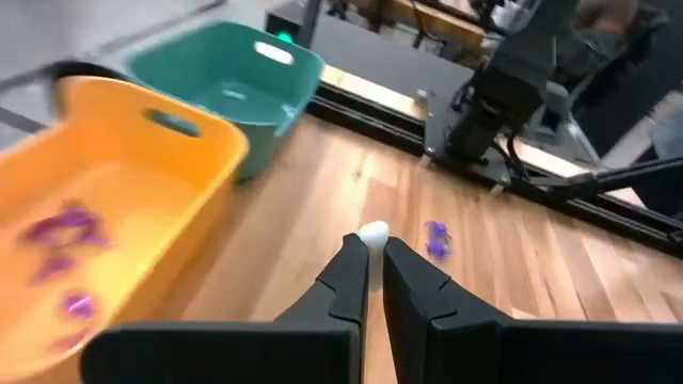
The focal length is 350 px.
Tell me the depth offset from pixel (131, 204) to pixel (455, 181). Around 18.7 centimetres deeper.
Does the small white trinket located at (372, 235) or pixel (269, 17) sit farther from the camera? Looks like pixel (269, 17).
closest to cam between the orange bin located at (129, 203) and pixel (527, 76)? The orange bin located at (129, 203) is nearer.
